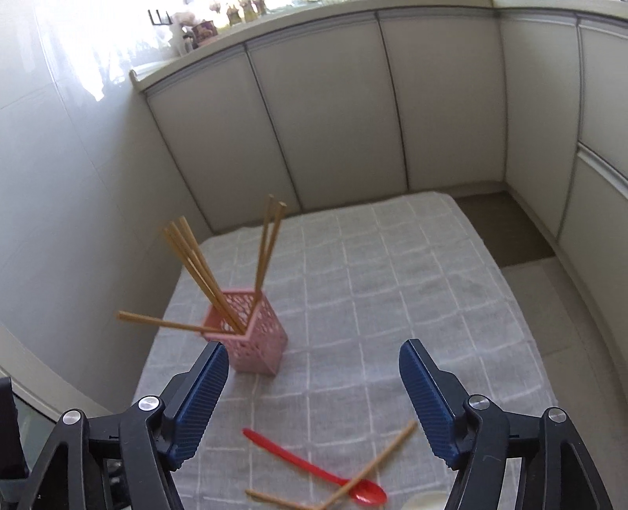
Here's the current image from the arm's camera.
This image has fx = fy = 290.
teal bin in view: no
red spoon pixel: (314,467)
